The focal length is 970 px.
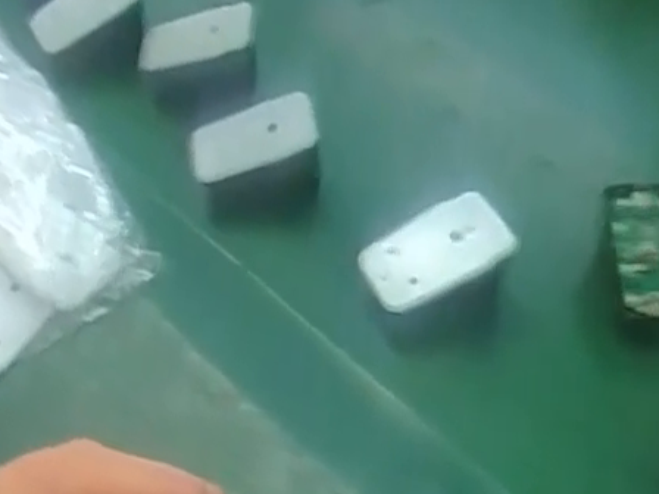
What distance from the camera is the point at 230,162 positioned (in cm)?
50.9

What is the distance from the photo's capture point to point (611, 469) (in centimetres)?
41.6

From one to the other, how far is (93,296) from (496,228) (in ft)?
0.621

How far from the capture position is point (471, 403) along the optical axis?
1.467 feet

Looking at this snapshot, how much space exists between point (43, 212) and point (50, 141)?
0.040 meters

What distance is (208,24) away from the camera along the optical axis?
53.3 cm

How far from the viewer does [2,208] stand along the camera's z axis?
0.449 m

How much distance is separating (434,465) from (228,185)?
18.7cm

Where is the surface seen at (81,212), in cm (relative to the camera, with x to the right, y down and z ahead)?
(-12.1, -1.7, 46.8)

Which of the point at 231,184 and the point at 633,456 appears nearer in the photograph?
the point at 633,456

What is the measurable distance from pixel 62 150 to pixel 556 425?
0.882 ft

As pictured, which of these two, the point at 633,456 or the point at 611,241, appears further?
the point at 611,241

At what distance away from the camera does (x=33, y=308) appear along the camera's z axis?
0.448 meters

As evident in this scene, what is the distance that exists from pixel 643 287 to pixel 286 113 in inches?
7.42

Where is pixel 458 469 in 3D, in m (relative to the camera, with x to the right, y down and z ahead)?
(0.054, 0.094, 0.413)

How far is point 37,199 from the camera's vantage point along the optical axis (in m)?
0.463

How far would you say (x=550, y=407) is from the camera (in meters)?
0.436

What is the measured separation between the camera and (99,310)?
0.452 meters

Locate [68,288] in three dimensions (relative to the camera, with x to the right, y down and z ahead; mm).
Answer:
(-124, 20, 454)

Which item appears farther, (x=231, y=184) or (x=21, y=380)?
(x=231, y=184)

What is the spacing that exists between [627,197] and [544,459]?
133 mm
